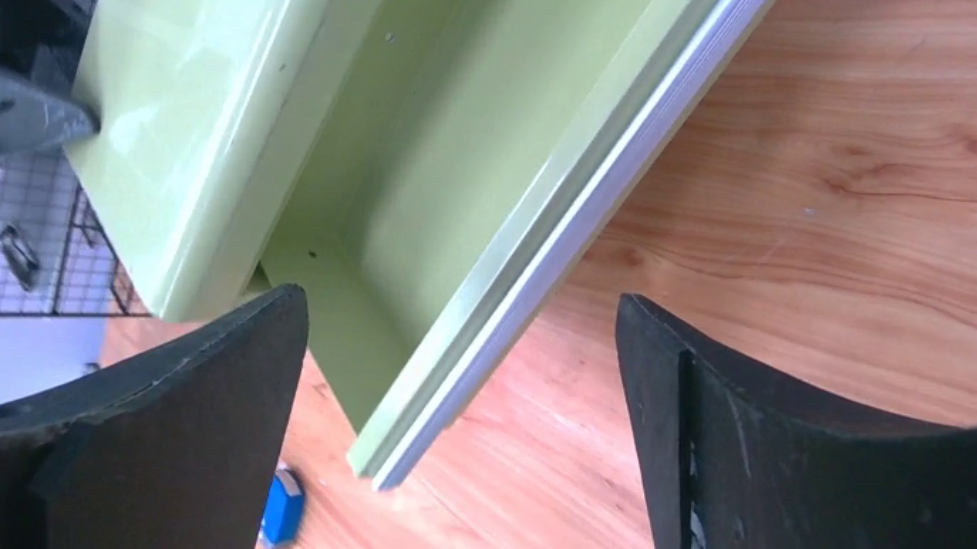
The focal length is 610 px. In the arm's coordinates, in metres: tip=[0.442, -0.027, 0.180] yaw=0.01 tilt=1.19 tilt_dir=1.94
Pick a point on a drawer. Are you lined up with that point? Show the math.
Drawer: pixel (398, 71)
Where the gripper would land if lowered vertically: (718, 317)
Offset right in the picture ~ -0.107 m
Offset up in the picture ~ 0.117 m
Picture right, in the arm's axes = (cos(yaw), sin(yaw)) = (cos(0.01), sin(0.01)) = (1.000, 0.010)
Picture up, in the arm's axes = (-sin(yaw), cos(yaw)) = (-0.010, 1.000)
Move = offset right * picture right + offset up * picture up = -0.107 * (1.000, 0.010) + 0.117 * (-0.010, 1.000) = (-0.108, 0.116) m
Target = tip + move = (0.442, -0.027) + (-0.108, 0.116) = (0.334, 0.089) m
Distance to move = sqrt((-0.108)**2 + 0.116**2) = 0.158 m
Lined up (within 0.02 m)? 0.158 >= 0.02, so no
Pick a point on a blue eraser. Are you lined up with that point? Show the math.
Blue eraser: pixel (286, 495)
Where the gripper would land if lowered vertically: (718, 317)
Offset right in the picture ~ -0.347 m
Offset up in the picture ~ -0.129 m
Picture right, in the arm's axes = (cos(yaw), sin(yaw)) = (cos(0.01), sin(0.01)) = (1.000, 0.010)
Picture up, in the arm's axes = (-sin(yaw), cos(yaw)) = (-0.010, 1.000)
Move = offset right * picture right + offset up * picture up = -0.347 * (1.000, 0.010) + (-0.129) * (-0.010, 1.000) = (-0.346, -0.132) m
Target = tip + move = (0.442, -0.027) + (-0.346, -0.132) = (0.096, -0.159) m
Distance to move = sqrt((-0.346)**2 + (-0.132)**2) = 0.370 m
Lined up (within 0.02 m)? 0.370 >= 0.02, so no
